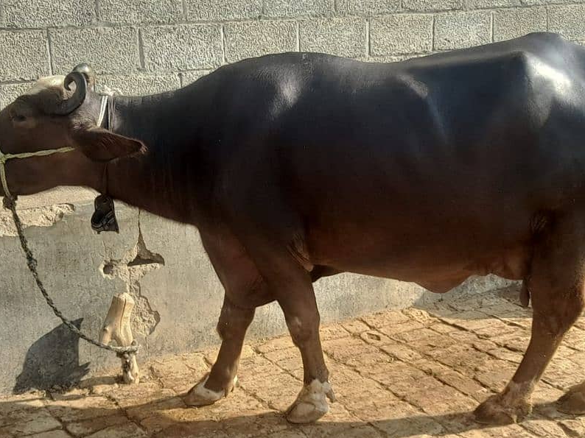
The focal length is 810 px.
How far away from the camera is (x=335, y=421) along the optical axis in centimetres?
403

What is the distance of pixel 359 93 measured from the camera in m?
3.74

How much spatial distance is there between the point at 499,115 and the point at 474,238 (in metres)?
0.58

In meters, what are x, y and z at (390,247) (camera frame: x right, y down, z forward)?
(0.46, 0.14, 3.82)

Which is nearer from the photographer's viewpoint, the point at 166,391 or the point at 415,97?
the point at 415,97

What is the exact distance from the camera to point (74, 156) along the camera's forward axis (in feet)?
12.6

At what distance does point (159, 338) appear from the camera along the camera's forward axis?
498 cm

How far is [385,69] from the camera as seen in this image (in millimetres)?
3833

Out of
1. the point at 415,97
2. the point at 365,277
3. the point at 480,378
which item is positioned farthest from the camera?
the point at 365,277

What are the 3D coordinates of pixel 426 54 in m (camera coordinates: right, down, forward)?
(0.96, -1.18, 5.78)

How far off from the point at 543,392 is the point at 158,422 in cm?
202

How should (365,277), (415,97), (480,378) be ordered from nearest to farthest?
(415,97) → (480,378) → (365,277)

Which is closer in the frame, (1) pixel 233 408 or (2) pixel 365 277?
(1) pixel 233 408

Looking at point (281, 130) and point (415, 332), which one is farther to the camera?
point (415, 332)

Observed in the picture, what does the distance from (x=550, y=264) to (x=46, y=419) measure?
2675mm

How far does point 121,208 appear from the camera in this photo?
4.80 meters

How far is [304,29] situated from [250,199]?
6.80ft

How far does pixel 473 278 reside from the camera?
5931 millimetres

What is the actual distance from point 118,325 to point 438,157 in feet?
7.13

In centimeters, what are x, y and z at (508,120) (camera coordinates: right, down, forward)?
(96, -44, 360)

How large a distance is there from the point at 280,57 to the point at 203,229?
0.92 metres

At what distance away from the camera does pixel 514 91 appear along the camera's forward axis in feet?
11.9

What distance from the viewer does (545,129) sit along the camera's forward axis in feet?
11.8
